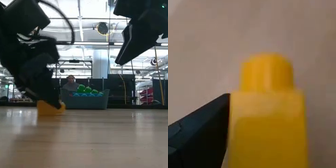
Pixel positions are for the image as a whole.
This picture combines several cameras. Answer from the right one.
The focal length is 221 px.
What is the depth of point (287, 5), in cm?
14.2
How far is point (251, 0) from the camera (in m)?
0.141
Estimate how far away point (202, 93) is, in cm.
12.0
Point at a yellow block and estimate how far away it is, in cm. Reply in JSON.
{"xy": [266, 122], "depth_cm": 9.1}
